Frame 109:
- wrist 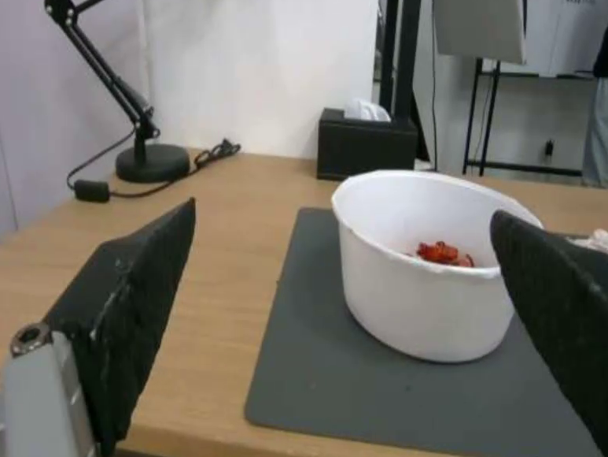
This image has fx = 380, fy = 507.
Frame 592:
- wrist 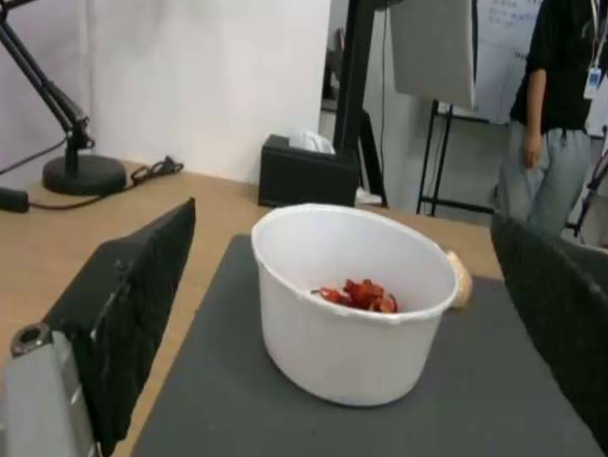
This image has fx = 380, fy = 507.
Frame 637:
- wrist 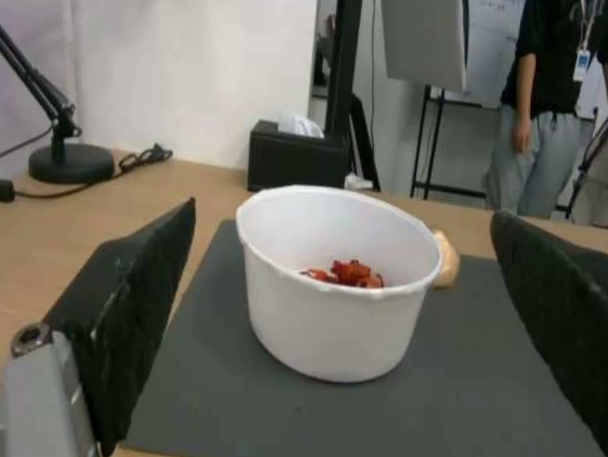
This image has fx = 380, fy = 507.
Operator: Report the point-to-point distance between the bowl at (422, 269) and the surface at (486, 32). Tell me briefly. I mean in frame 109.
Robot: Just about 173.6 centimeters.
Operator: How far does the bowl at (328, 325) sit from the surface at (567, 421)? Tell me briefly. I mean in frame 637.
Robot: roughly 25.3 centimeters
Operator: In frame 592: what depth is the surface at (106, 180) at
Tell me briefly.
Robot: It's roughly 72.1 centimeters from the lens.
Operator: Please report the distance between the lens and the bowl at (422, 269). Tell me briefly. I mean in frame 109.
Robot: 33.4 centimeters.
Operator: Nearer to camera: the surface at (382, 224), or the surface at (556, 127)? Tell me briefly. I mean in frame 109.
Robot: the surface at (382, 224)
